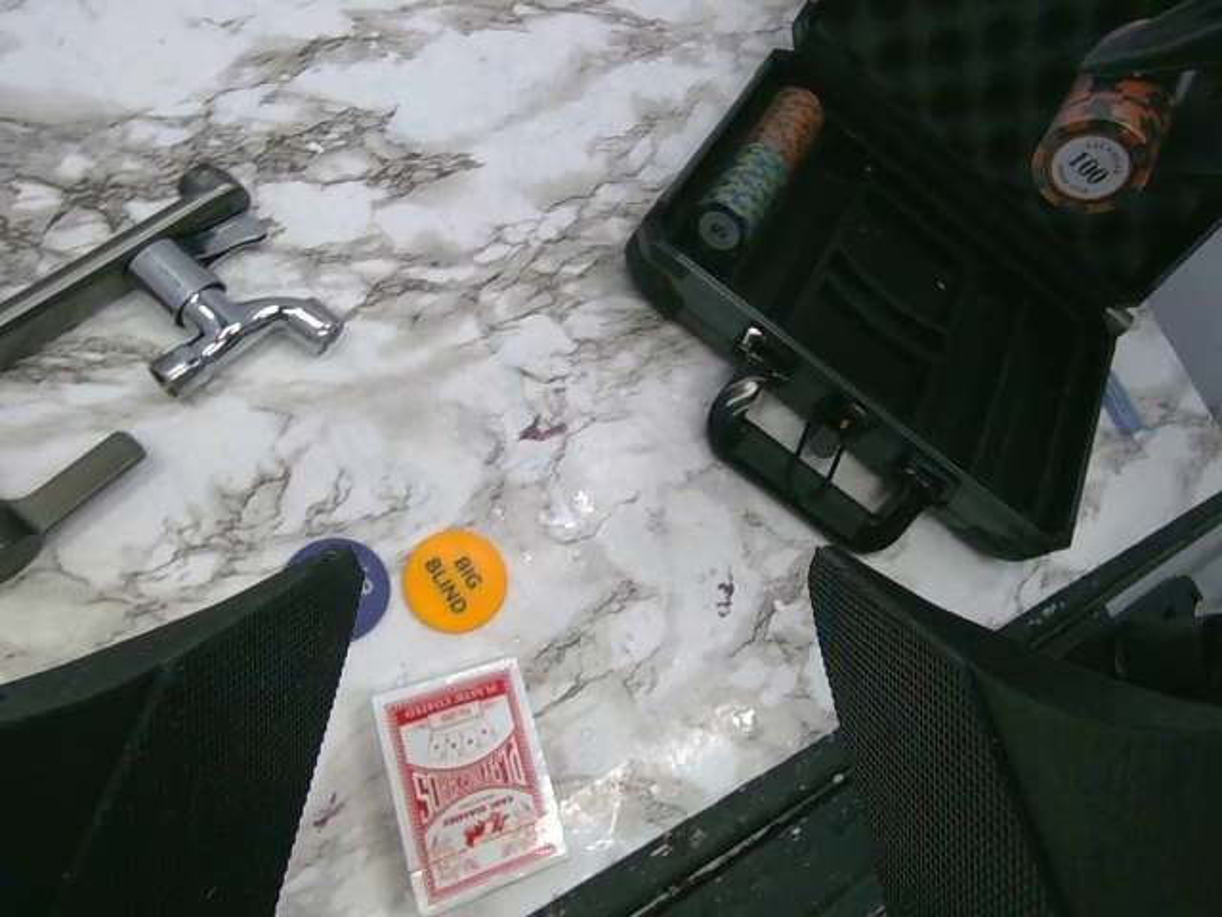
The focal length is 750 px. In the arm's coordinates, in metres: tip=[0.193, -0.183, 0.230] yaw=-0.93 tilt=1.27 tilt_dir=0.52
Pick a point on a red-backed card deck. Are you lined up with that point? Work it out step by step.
Red-backed card deck: pixel (472, 793)
Spot straight below the gripper: (427, 675)
Offset right in the image ~ 0.022 m
Offset up in the image ~ -0.050 m
Image right, in the arm's axes = (cos(yaw), sin(yaw)) = (cos(-0.93), sin(-0.93)) = (0.598, -0.802)
Image up, in the arm's axes = (-sin(yaw), cos(yaw)) = (0.802, 0.598)
Move = offset right * image right + offset up * image up = 0.022 * (0.598, -0.802) + (-0.050) * (0.802, 0.598) = (-0.027, -0.048) m
Target = tip + move = (0.193, -0.183) + (-0.027, -0.048) = (0.166, -0.231) m
Length of the move = sqrt((-0.027)**2 + (-0.048)**2) = 0.055 m
Lined up (within 0.02 m)? 0.055 >= 0.02, so no
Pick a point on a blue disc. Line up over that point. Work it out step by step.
Blue disc: pixel (379, 587)
Spot straight below the gripper: (427, 675)
Offset right in the image ~ -0.026 m
Offset up in the image ~ 0.038 m
Image right, in the arm's axes = (cos(yaw), sin(yaw)) = (cos(-0.93), sin(-0.93)) = (0.598, -0.802)
Image up, in the arm's axes = (-sin(yaw), cos(yaw)) = (0.802, 0.598)
Move = offset right * image right + offset up * image up = -0.026 * (0.598, -0.802) + 0.038 * (0.802, 0.598) = (0.015, 0.044) m
Target = tip + move = (0.193, -0.183) + (0.015, 0.044) = (0.208, -0.139) m
Length of the move = sqrt(0.015**2 + 0.044**2) = 0.046 m
Already lined up (within 0.02 m)? 0.046 >= 0.02, so no
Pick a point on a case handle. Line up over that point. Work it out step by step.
Case handle: pixel (745, 447)
Spot straight below the gripper: (427, 675)
Offset right in the image ~ 0.163 m
Offset up in the image ~ 0.129 m
Image right, in the arm's axes = (cos(yaw), sin(yaw)) = (cos(-0.93), sin(-0.93)) = (0.598, -0.802)
Image up, in the arm's axes = (-sin(yaw), cos(yaw)) = (0.802, 0.598)
Move = offset right * image right + offset up * image up = 0.163 * (0.598, -0.802) + 0.129 * (0.802, 0.598) = (0.201, -0.054) m
Target = tip + move = (0.193, -0.183) + (0.201, -0.054) = (0.394, -0.237) m
Length of the move = sqrt(0.201**2 + (-0.054)**2) = 0.208 m
Already lined up (within 0.02 m)? 0.208 >= 0.02, so no
